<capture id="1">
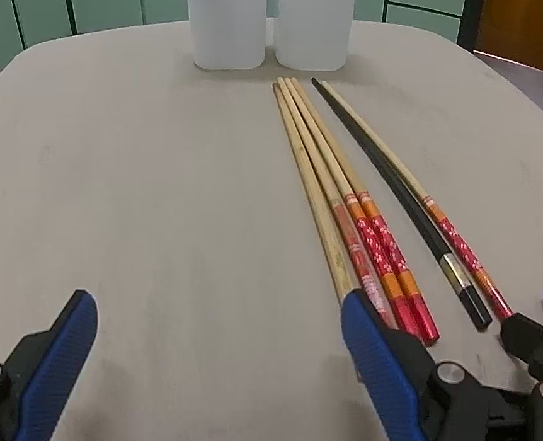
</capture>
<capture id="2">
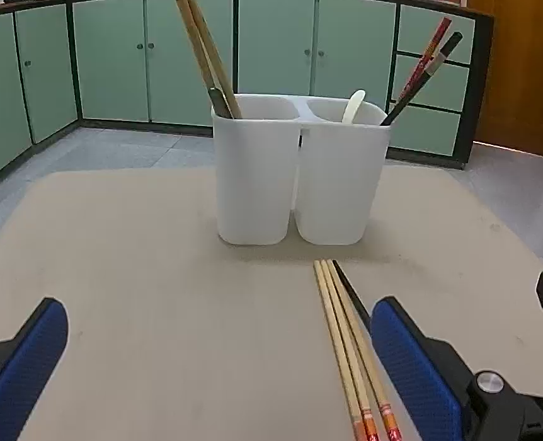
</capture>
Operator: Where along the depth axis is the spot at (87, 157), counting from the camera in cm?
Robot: The spot at (87, 157) sits about 169.4 cm away.
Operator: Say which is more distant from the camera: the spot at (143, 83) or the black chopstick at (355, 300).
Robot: It's the spot at (143, 83).
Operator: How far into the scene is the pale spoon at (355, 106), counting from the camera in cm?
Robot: Roughly 35.2 cm.
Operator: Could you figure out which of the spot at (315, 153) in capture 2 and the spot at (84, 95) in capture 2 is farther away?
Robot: The more distant is the spot at (84, 95) in capture 2.
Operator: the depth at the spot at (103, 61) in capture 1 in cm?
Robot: 34.5 cm.
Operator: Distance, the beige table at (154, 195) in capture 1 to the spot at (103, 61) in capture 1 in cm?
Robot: Roughly 23.3 cm.
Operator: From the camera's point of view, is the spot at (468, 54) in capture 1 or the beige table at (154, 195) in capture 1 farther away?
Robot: My answer is the spot at (468, 54) in capture 1.
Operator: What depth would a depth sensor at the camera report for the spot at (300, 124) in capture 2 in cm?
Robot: I'd say 29.1 cm.
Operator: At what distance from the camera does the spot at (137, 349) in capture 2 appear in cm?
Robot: It's roughly 24.5 cm from the lens.
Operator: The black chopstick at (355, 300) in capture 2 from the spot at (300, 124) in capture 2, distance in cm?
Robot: I'd say 14.4 cm.
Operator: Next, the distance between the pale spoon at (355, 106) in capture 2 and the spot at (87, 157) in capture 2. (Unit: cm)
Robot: My estimate is 166.2 cm.
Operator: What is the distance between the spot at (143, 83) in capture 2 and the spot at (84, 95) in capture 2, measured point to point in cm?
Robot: 41.2 cm
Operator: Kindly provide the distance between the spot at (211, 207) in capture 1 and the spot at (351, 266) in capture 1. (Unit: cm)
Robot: It's about 7.7 cm.
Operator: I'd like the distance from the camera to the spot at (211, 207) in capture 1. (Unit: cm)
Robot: I'd estimate 19.7 cm.
